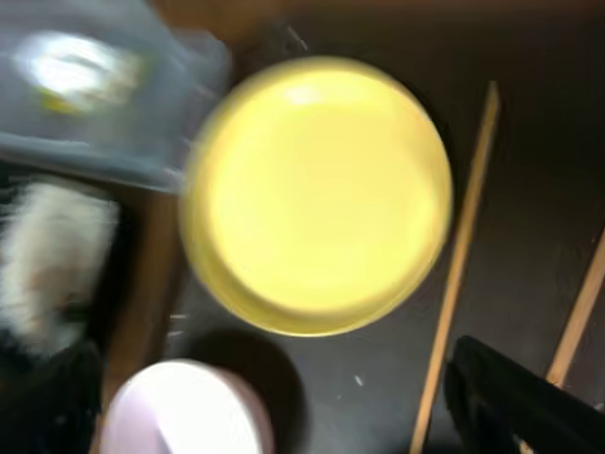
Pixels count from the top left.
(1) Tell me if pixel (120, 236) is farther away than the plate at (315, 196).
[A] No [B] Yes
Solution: B
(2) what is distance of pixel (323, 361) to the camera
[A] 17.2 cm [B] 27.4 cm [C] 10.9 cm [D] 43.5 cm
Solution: B
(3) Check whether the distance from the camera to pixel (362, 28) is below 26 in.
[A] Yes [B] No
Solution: A
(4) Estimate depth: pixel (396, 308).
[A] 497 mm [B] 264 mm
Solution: B
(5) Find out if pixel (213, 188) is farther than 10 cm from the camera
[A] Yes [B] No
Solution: A
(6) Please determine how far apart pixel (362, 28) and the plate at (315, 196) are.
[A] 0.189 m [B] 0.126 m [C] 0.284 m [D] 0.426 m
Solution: B
